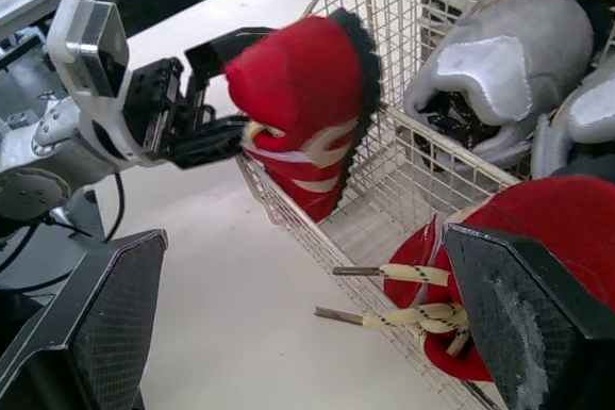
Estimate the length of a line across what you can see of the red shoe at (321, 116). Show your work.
Real size ≈ 6.7 cm
Edges: (245, 137), (379, 101)
Apparent size = √((379 - 245)² + (137 - 101)²) = 139 px
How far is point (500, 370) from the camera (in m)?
0.079
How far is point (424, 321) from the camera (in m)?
0.149
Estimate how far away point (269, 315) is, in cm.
32.0
